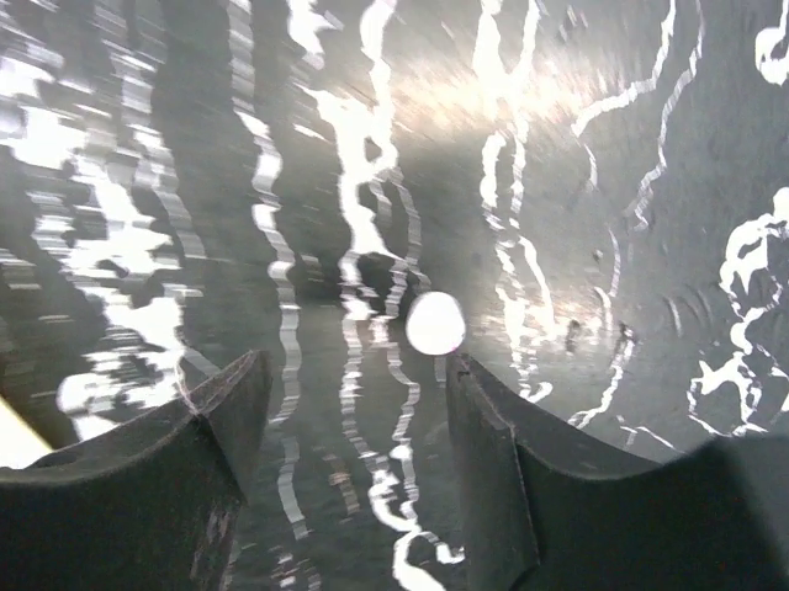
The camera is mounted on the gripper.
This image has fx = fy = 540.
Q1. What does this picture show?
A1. Two dark gripper fingers reach over a dark surface with wavy white vein-like markings, where a small round white object sits.

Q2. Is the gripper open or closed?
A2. The gripper is open, with a gap between its two fingers.

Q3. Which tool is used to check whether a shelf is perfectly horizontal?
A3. A spirit level is used to check that a shelf is horizontal.

Q4. With 0.88 inches more along my pointing direction, would I still be short of the small white round cap at column 434, row 323?
A4. Yep

Q5. Would the tool's pointing direction hit within 1 inch of the small white round cap at column 434, row 323?
A5. Nope

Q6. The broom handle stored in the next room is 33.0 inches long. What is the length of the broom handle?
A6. 33.0 inches

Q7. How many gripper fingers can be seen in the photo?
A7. Two gripper fingers can be seen.

